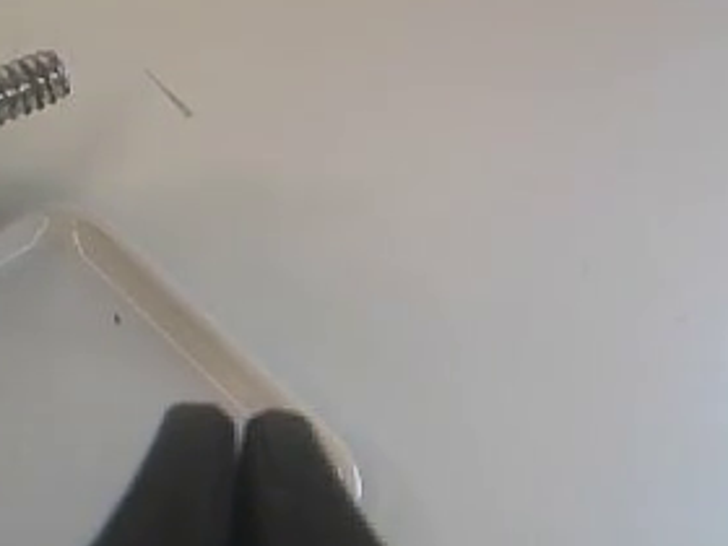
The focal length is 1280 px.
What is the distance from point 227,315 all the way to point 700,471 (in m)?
0.21

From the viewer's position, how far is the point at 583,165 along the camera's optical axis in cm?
66.9

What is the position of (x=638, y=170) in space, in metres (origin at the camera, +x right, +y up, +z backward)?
(0.139, 0.053, -0.672)

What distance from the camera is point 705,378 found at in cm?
59.7

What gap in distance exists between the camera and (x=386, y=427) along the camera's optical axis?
0.56 m

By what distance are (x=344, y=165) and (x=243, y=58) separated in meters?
0.09

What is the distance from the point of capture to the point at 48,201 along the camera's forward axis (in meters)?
0.60

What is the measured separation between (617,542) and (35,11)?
0.40m

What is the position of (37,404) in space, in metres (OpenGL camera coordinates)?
(-0.136, -0.055, -0.532)

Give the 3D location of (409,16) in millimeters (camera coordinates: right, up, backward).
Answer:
(26, 145, -722)

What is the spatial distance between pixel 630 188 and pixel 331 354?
19.1 cm

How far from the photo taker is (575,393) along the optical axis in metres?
0.58

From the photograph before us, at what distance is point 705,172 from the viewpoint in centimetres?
67.9

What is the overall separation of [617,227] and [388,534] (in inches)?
8.22

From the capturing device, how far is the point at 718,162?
68.5cm

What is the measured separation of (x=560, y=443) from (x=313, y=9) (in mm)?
289

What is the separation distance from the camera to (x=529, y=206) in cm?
64.6

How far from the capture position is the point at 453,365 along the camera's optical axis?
58.0cm
